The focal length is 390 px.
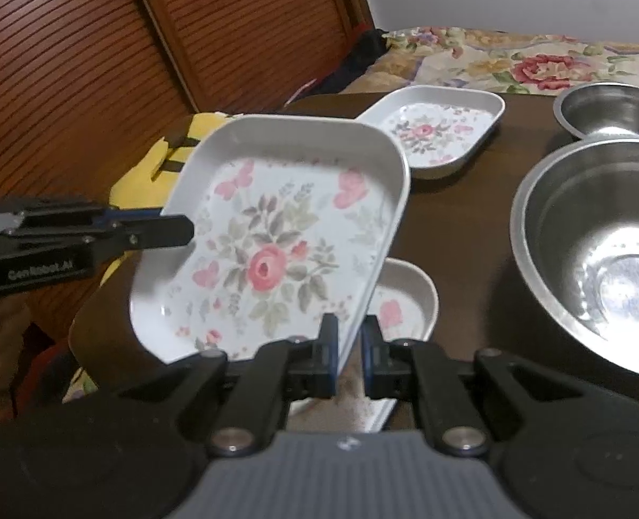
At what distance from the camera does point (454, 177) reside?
12.25 inches

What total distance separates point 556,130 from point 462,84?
0.781 meters

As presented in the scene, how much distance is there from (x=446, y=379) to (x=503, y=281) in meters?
0.173

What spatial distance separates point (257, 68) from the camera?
1019mm

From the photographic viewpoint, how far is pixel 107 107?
754 millimetres

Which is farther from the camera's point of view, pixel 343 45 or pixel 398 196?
pixel 343 45

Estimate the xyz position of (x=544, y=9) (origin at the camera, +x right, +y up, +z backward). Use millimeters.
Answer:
(1111, 1246, -1440)

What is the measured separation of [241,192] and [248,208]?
13 millimetres

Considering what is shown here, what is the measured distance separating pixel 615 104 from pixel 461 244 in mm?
208

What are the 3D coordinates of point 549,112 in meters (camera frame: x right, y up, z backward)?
(0.228, 0.145, -0.326)

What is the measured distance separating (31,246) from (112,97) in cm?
77.8

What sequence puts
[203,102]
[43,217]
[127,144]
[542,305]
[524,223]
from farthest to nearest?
[203,102] > [127,144] > [43,217] > [524,223] > [542,305]

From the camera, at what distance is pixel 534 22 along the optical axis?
152.8cm

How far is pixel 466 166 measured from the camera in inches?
12.41

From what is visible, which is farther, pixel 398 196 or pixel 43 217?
pixel 43 217

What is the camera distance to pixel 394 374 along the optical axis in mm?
93

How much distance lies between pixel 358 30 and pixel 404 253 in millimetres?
1271

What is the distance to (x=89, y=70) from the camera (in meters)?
0.689

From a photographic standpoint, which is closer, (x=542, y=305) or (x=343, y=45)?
(x=542, y=305)

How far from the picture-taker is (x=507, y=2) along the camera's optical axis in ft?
5.040

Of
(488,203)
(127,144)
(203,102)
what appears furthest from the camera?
(203,102)

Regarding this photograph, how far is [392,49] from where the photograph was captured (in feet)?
3.948

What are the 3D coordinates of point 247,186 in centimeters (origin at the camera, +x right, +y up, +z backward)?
(-3.9, 3.9, -20.6)
